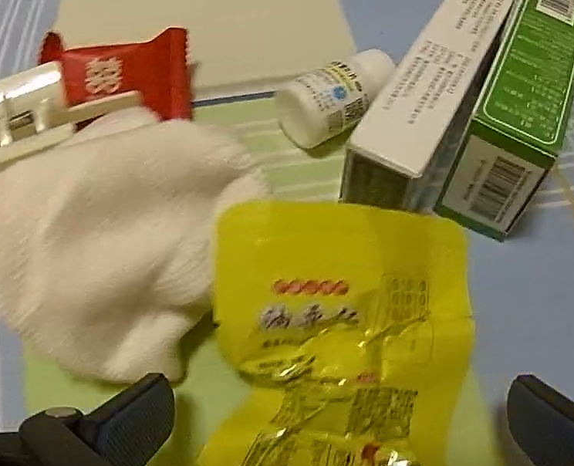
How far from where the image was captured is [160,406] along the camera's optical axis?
131mm

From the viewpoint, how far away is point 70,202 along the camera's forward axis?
14.8 cm

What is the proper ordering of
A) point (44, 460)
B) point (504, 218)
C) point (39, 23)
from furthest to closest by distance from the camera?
point (39, 23) → point (504, 218) → point (44, 460)

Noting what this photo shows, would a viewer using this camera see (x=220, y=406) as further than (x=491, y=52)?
No

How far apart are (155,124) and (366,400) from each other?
9.7cm

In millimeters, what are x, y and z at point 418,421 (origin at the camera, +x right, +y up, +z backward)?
(39, -57, -165)

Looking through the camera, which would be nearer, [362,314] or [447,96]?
[362,314]

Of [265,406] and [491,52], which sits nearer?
[265,406]

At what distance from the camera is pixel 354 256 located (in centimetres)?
15.9

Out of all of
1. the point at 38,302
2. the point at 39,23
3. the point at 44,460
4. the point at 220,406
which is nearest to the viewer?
the point at 44,460

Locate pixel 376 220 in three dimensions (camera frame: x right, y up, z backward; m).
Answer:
(0.026, 0.004, -0.164)

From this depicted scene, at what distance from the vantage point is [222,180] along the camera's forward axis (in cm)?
16.0

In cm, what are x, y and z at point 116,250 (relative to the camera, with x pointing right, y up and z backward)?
(-4.7, -0.5, -15.3)

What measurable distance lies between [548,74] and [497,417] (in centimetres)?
11.8

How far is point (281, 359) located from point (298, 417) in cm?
1.7

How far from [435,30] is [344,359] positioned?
0.136 m

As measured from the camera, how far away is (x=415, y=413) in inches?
6.49

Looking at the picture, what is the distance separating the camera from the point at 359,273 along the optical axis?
159 mm

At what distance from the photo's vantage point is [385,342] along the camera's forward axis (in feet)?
0.532

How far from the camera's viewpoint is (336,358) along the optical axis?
0.155m

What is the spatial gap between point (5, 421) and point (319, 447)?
0.343ft

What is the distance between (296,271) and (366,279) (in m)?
0.020

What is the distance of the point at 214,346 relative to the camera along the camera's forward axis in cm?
18.5
